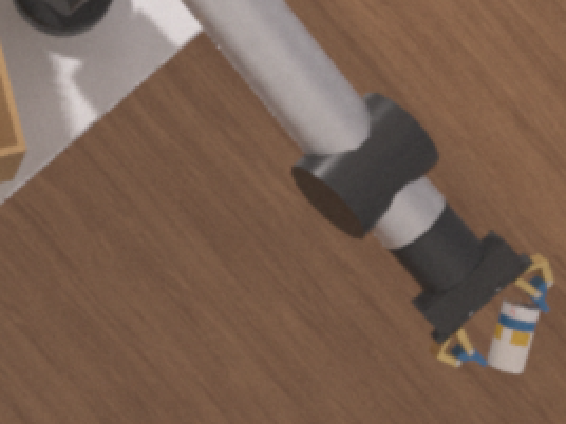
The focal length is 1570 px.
Give me the range from the camera to the battery near (x=514, y=336). (in cm) 143 centimeters.
i need the depth for pixel (x=366, y=121)
(in cm) 135 centimeters.
Pixel (x=53, y=203) or pixel (x=60, y=15), which one's closer? Pixel (x=60, y=15).
In this picture, how far from the camera is pixel (x=60, y=171)? (in cm) 249 centimeters.
